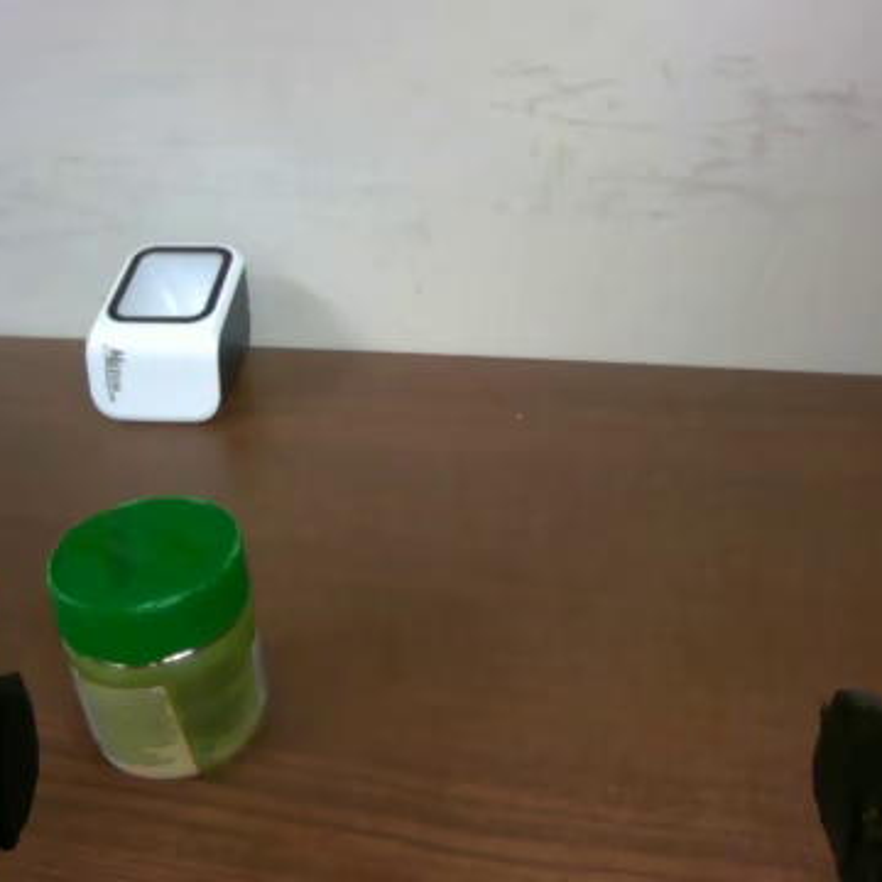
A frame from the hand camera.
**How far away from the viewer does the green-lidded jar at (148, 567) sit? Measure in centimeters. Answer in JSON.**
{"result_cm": 26.4}

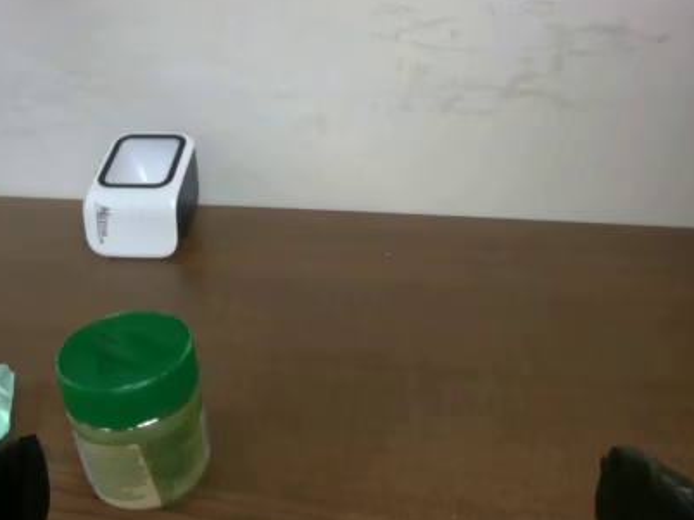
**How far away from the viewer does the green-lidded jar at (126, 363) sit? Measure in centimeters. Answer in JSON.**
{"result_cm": 26.2}

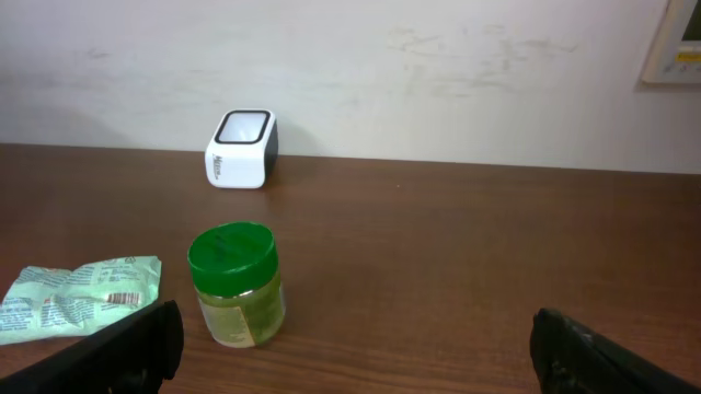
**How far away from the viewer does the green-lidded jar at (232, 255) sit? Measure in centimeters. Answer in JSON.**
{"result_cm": 26.1}

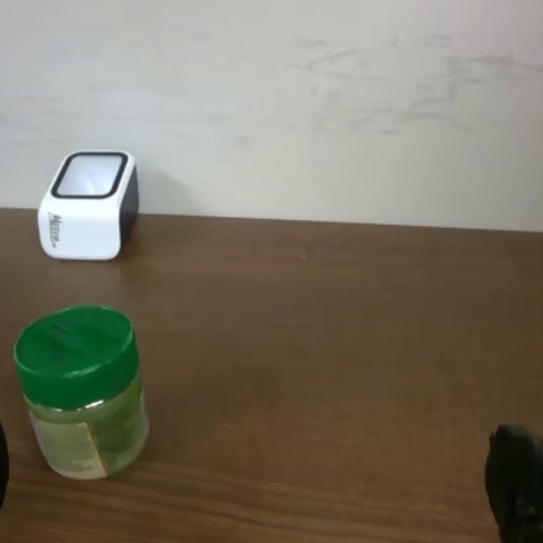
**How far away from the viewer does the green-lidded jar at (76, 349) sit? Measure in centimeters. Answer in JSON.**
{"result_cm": 26.4}

